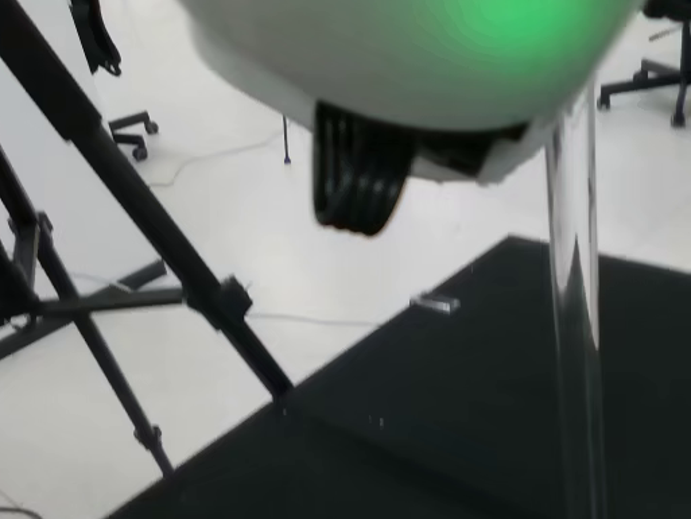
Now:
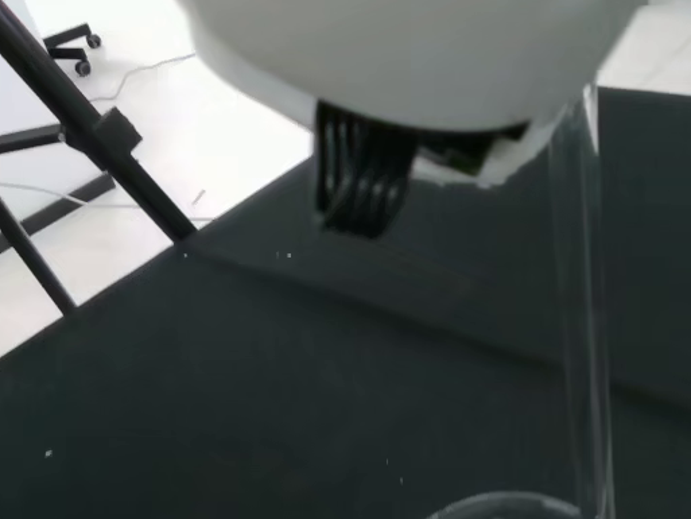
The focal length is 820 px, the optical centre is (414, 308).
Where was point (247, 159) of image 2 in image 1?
[294, 255]
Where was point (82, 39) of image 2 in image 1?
[141, 126]
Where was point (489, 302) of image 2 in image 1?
[571, 492]
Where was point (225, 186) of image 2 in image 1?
[272, 281]
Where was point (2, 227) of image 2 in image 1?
[90, 343]
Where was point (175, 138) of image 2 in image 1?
[226, 229]
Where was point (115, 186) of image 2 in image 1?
[166, 274]
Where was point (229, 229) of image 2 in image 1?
[323, 388]
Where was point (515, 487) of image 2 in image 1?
out of view
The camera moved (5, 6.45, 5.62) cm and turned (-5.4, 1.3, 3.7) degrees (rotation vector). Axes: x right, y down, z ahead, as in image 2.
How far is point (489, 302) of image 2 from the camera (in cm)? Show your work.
In image 1: (571, 492)
Lens distortion: small
Corrected for the turn = (571, 492) rotated by (5.4, -1.3, -3.7) degrees = (558, 402)
Parallax in y = 402 - 302 = 100 px
Pixels from centre = 402 - 308 = 94 px
Depth = (focal length × move down - pixels from centre × move ahead) / parallax = (820 × 6.45 - 94 × 5.62) / 100 = (5289 - 528.28) / 100 = 4760.72 / 100 = 47.6 cm
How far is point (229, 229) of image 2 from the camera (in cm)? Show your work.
In image 1: (323, 388)
Lens distortion: small
Corrected for the turn = (323, 388) rotated by (5.4, -1.3, -3.7) degrees = (307, 317)
Parallax in y = 317 - 229 = 88 px
Pixels from centre = 317 - 308 = 9 px
Depth = (focal length × move down - pixels from centre × move ahead) / parallax = (820 × 6.45 - 9 × 5.62) / 88 = (5289 - 50.58) / 88 = 5238.42 / 88 = 59.5 cm
